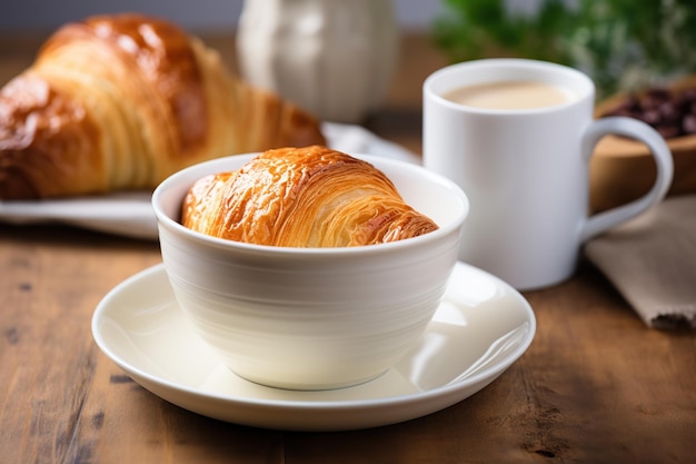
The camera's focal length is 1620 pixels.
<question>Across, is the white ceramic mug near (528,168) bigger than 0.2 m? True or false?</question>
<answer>false</answer>
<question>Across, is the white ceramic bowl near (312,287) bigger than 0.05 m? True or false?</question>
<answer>true</answer>
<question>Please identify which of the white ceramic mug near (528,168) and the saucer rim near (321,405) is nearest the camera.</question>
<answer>the saucer rim</answer>
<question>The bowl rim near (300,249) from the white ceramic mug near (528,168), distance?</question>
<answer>about 0.214 m</answer>
